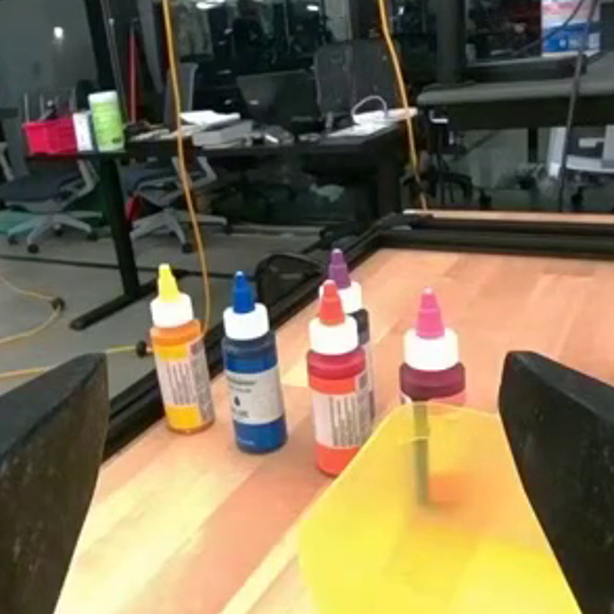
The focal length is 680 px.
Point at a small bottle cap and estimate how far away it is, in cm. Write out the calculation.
Pixel: (172, 305)
Endpoints: (172, 272), (172, 326)
Size in the image = 326 − 272 = 54 px
Real size ≈ 3.8 cm
Distance from the camera = focal length × real size / size in the image = 680 × 3.8 / 54 = 47.9 cm
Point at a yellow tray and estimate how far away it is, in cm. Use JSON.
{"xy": [427, 562], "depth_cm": 34.6}
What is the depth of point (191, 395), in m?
0.485
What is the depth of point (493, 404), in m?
0.480
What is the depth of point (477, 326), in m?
0.602
